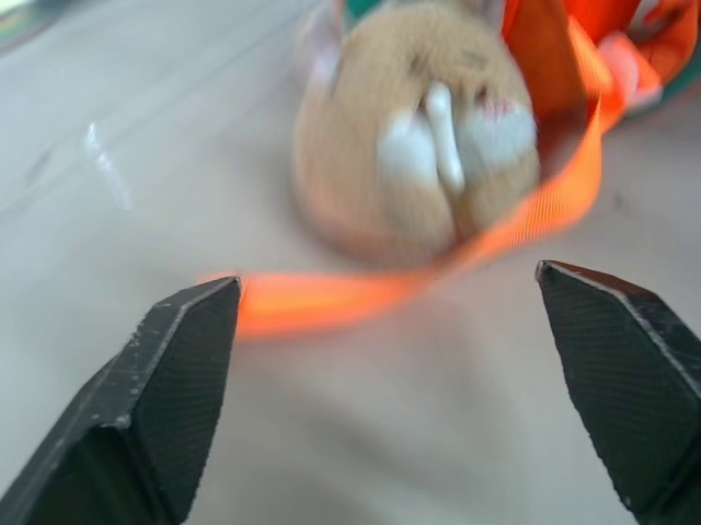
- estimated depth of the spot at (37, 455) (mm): 53
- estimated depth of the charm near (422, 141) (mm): 129
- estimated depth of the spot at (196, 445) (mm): 74
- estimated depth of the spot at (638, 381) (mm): 68
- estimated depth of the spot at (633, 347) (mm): 69
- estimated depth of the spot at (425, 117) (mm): 129
